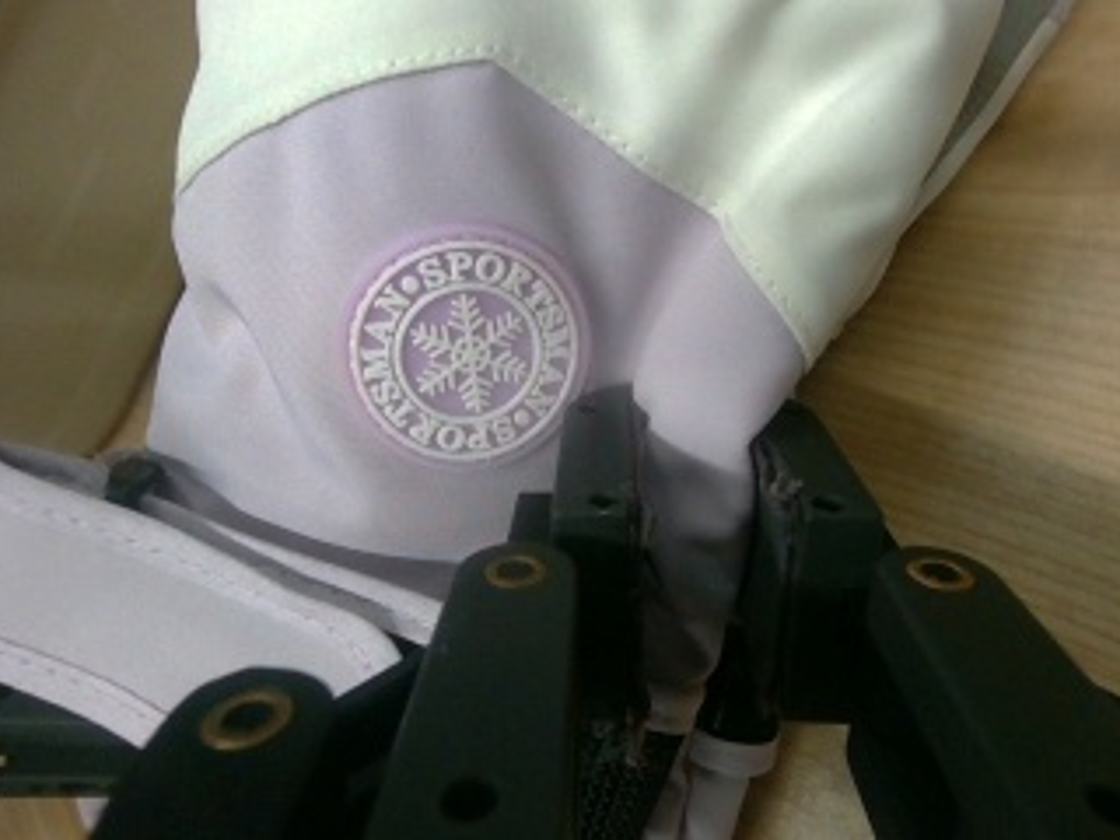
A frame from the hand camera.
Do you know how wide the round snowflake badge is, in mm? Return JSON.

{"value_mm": 28}

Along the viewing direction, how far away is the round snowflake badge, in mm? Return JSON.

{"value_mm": 90}

